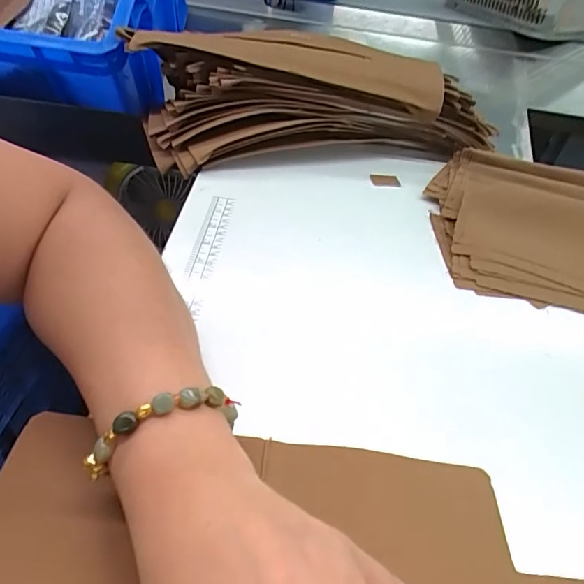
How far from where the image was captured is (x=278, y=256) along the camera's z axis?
526 millimetres

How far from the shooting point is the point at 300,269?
0.535 m

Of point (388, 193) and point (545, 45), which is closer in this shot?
point (388, 193)

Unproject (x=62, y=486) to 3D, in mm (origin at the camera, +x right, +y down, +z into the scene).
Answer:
(-120, 102, 232)

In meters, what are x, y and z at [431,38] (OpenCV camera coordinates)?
(0.263, -0.478, 0.836)

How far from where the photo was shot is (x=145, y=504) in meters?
0.186

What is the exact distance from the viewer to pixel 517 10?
31.28 inches

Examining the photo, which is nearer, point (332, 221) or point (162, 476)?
point (162, 476)

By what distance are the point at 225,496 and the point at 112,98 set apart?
516 mm

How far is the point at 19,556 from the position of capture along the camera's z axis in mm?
209

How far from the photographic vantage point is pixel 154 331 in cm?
24.1

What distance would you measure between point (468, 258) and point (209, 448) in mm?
296

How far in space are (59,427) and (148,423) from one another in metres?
0.087

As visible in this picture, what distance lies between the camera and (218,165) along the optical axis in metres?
0.472

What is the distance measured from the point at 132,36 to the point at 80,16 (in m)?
0.130

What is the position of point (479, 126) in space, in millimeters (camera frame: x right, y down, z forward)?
(232, -205, 549)

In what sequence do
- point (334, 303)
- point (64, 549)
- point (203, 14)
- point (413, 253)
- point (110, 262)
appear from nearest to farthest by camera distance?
point (64, 549)
point (110, 262)
point (413, 253)
point (334, 303)
point (203, 14)

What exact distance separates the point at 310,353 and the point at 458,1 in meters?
0.804

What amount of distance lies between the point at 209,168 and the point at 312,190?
0.113 meters

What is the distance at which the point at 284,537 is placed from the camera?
7.12 inches

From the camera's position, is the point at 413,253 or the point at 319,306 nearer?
the point at 413,253

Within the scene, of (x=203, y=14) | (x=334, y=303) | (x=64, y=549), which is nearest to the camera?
(x=64, y=549)

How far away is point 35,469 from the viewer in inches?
9.39
